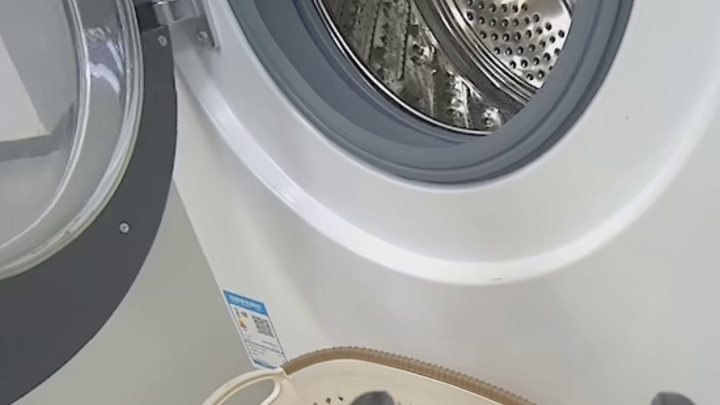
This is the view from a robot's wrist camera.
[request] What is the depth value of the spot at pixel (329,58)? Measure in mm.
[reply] 578
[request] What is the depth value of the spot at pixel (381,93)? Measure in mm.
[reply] 591
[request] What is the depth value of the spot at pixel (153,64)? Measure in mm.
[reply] 542
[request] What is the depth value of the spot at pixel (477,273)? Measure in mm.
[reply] 497
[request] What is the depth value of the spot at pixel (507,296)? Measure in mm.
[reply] 478
